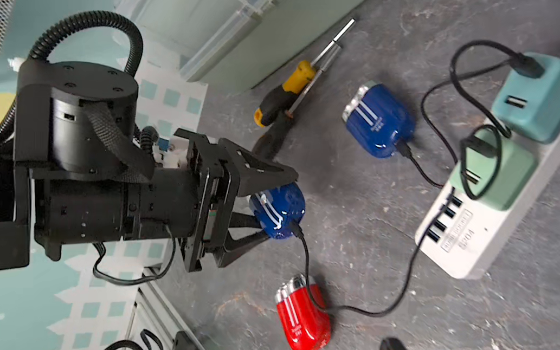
Is it point (497, 169) or point (381, 38) that's farther from the camera?
point (381, 38)
Is it point (278, 132) or point (15, 266) that's farther from the camera?
point (278, 132)
Is it point (493, 250) or point (142, 270) that's farther from the camera?
point (142, 270)
How far away does point (346, 207) sit from the point where this was shot in mm?
402 millimetres
If I drew a straight line from point (493, 250) to point (278, 132), how long would it be in mm?
290 millimetres
Please compute the straight-line distance between point (15, 266) and point (346, 207). [mm]
295 millimetres
